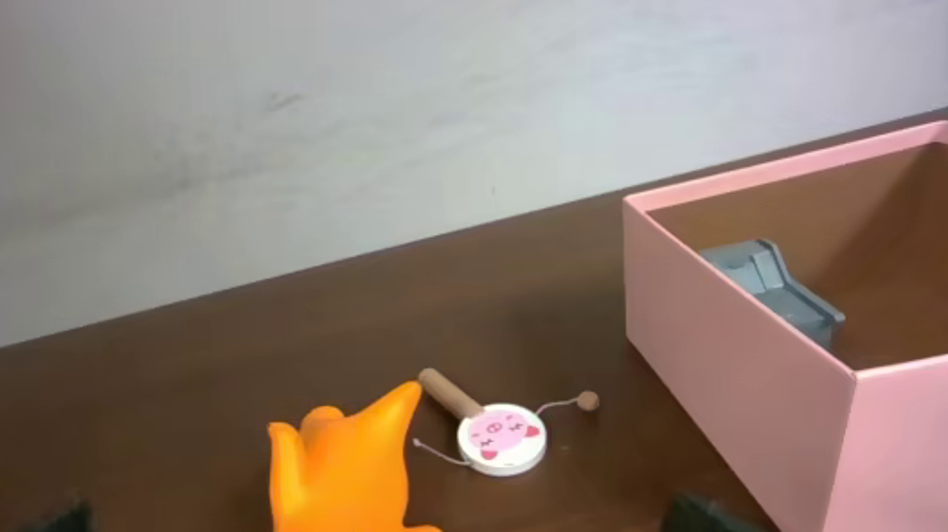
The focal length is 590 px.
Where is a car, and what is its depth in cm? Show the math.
Pixel: (781, 288)
Edges: (729, 244), (839, 326)
Size in pixels = √((839 - 729)² + (326 - 244)²) = 137 px
Physical size ≈ 6.6 cm
Depth = focal length × physical size / size in pixels = 590 × 6.6 / 137 = 28.4 cm
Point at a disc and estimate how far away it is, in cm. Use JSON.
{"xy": [502, 439], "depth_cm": 32.7}
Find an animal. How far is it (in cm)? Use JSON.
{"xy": [340, 520], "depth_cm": 24.4}
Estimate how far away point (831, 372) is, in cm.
20.1
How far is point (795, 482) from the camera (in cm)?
23.9
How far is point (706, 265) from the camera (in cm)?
26.4
